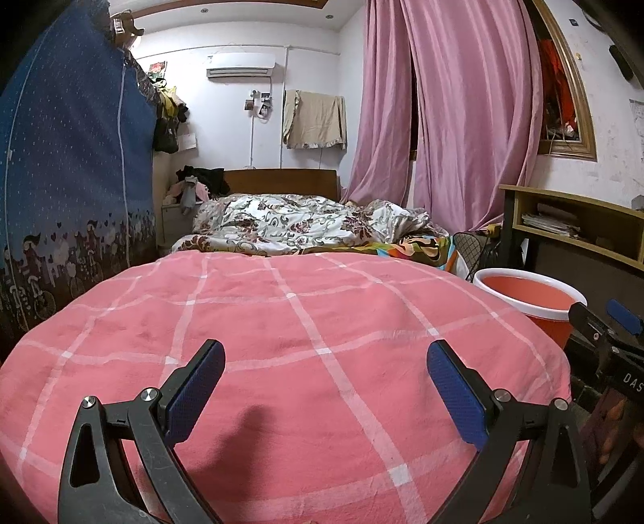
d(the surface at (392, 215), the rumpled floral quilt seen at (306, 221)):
44 centimetres.
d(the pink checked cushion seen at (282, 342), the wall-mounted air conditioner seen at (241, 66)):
311 centimetres.
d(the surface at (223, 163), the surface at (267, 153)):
51 centimetres.
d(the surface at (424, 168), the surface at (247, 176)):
185 centimetres.
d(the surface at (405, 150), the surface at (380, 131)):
25 centimetres.
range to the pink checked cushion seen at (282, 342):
18 centimetres.
